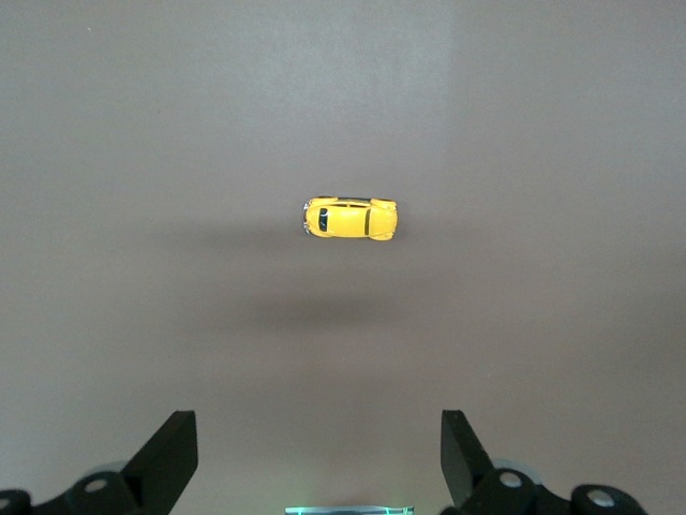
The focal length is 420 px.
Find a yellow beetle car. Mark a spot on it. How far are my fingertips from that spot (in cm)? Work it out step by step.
Where the fingertips would meet: pixel (320, 419), depth ≈ 16.4 cm
Yellow beetle car: pixel (329, 217), depth ≈ 46.3 cm
Forward = object depth − fingertip depth = 46.3 − 16.4 = 29.9 cm
Right of the fingertips ≈ -0.8 cm
Down from the fingertips ≈ -11.2 cm
Total distance = √(forward² + right² + down²) = √(29.9² + (-0.8)² + (-11.2)²) = 31.9 cm
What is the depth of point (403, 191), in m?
0.49
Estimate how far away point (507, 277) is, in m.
0.53
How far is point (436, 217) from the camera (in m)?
0.50
